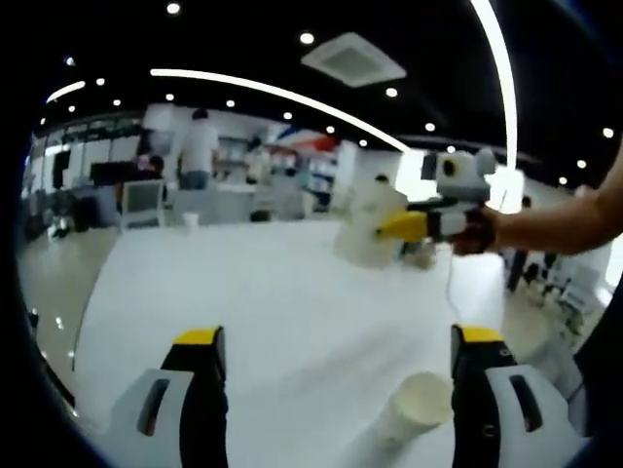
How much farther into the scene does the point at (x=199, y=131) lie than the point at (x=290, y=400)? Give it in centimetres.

148 cm

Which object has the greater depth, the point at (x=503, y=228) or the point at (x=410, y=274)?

The point at (x=410, y=274)

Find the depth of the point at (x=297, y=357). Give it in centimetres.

31 cm

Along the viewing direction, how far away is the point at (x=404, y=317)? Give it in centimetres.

47 cm

